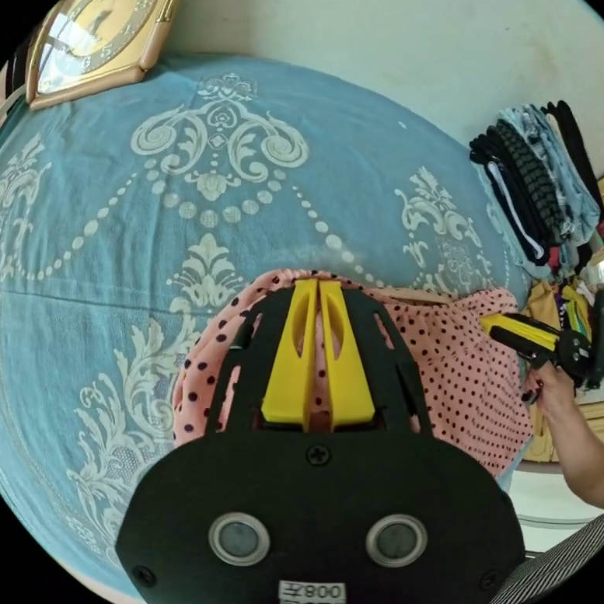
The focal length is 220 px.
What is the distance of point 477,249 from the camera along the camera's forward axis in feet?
1.427

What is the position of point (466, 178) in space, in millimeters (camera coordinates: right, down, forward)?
(548, -411, 527)

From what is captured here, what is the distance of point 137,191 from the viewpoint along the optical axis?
0.719ft

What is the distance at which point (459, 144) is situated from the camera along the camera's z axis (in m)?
0.605

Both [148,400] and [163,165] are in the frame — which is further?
[163,165]

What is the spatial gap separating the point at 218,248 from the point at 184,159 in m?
0.156

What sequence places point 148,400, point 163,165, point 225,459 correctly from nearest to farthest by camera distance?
point 225,459 → point 148,400 → point 163,165

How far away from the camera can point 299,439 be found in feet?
0.174

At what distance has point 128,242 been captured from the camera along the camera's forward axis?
8.14 inches

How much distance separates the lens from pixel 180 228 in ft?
0.759

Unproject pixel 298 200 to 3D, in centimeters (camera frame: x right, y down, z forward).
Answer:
(-0.6, -14.4, 29.1)

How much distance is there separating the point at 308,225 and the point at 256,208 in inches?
2.94

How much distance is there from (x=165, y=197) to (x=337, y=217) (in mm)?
242

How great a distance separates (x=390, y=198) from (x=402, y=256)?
11.7 cm

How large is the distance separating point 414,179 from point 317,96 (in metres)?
0.302

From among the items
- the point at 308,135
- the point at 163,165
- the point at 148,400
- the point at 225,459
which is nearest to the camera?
the point at 225,459

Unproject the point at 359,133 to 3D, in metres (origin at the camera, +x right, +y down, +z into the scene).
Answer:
(0.119, -0.362, 0.374)

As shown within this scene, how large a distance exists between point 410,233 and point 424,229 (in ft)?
0.161

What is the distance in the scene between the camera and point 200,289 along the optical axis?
227mm

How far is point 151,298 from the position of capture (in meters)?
0.206

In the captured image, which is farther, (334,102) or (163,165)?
(334,102)

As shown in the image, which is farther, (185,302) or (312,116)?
(312,116)

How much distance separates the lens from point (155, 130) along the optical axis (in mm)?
240
